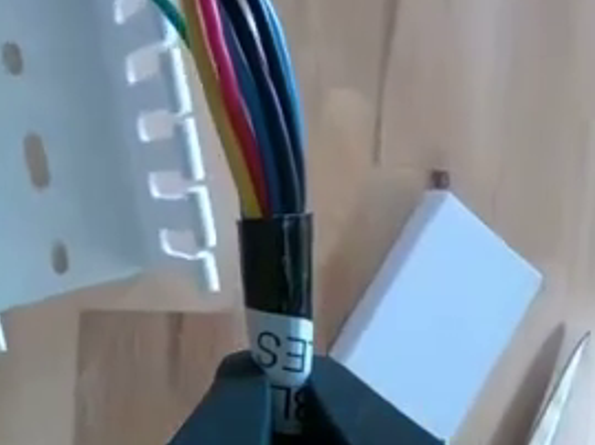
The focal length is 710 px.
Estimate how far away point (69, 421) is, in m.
0.195
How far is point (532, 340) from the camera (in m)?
0.260
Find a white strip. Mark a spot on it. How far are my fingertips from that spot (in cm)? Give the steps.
Where the fingertips would meet: pixel (291, 393), depth ≈ 10.9 cm
White strip: pixel (280, 333), depth ≈ 9.1 cm
Ahead = object depth − fingertip depth = 9.1 − 10.9 = -1.8 cm
Right of the fingertips ≈ -0.3 cm
Down from the fingertips ≈ -1.1 cm
Total distance = √(ahead² + right² + down²) = √((-1.8)² + (-0.3)² + (-1.1)²) = 2.1 cm
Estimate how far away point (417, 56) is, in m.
0.223
